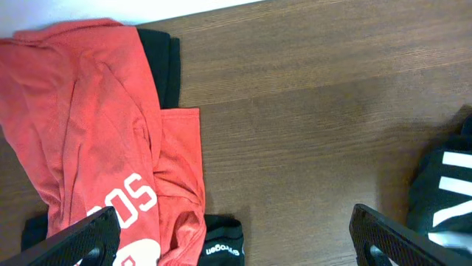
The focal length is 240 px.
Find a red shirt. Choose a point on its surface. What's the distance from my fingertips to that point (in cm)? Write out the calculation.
Where the fingertips would meet: at (234, 218), depth ≈ 9.5 cm
Red shirt: at (89, 125), depth ≈ 34.0 cm
Ahead = object depth − fingertip depth = 34.0 − 9.5 = 24.5 cm
Right of the fingertips ≈ -20.9 cm
Down from the fingertips ≈ -4.5 cm
Total distance = √(ahead² + right² + down²) = √(24.5² + (-20.9)² + (-4.5)²) = 32.5 cm
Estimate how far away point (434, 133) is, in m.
0.330
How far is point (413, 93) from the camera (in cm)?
33.7
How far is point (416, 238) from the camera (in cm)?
6.6
